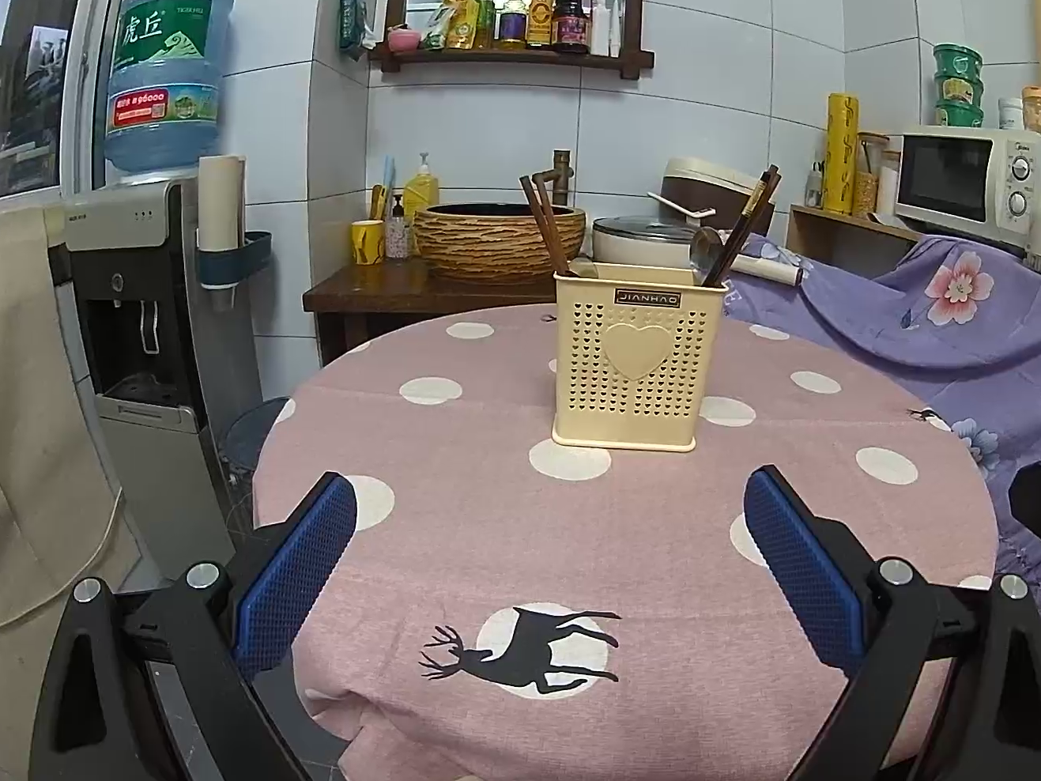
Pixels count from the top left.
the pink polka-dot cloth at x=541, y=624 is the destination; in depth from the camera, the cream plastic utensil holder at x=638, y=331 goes closer
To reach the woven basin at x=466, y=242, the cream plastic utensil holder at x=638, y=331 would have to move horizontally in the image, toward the left.
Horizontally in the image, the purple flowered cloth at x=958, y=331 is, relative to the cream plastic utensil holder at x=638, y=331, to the right.
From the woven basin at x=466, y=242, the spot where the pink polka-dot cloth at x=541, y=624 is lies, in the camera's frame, 161 mm to the right, 348 mm down and 688 mm back.
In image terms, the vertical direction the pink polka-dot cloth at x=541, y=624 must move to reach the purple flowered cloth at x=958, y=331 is up.
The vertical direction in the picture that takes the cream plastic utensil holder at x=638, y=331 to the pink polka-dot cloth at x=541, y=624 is down.
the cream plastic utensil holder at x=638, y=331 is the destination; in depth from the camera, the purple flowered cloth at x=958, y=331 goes closer
